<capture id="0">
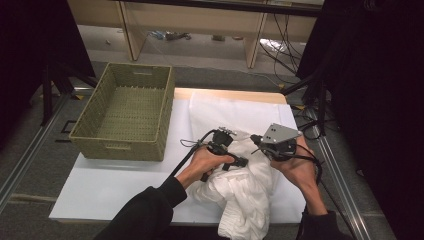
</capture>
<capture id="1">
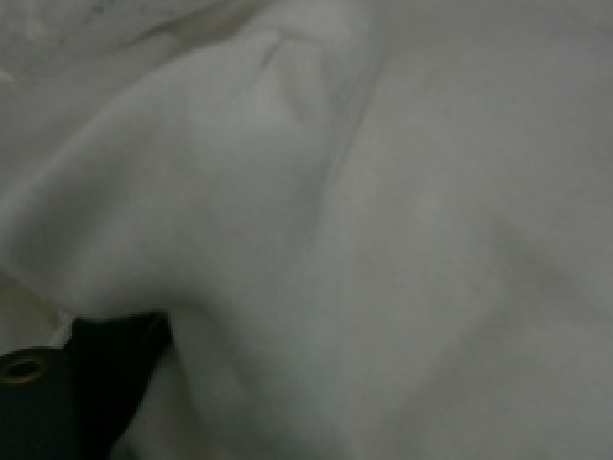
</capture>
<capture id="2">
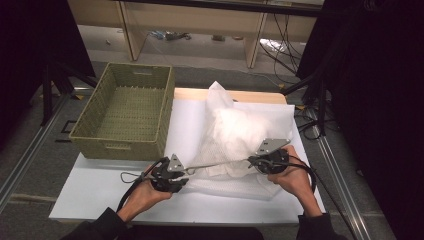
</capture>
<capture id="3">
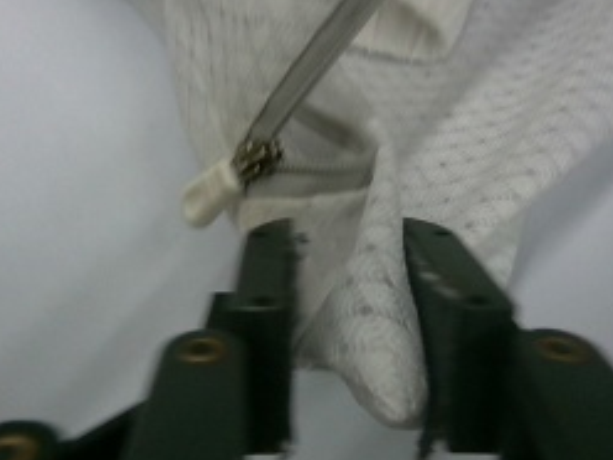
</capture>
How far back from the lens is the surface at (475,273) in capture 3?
Estimated at 0.081m.
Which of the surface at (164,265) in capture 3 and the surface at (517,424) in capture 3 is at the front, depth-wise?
The closer one is the surface at (517,424) in capture 3.
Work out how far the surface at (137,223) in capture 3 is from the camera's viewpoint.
The surface at (137,223) in capture 3 sits about 0.150m away.
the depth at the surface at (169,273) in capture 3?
0.143m, roughly.
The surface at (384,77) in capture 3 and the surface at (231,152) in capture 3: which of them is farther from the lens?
The surface at (384,77) in capture 3 is the farther one.
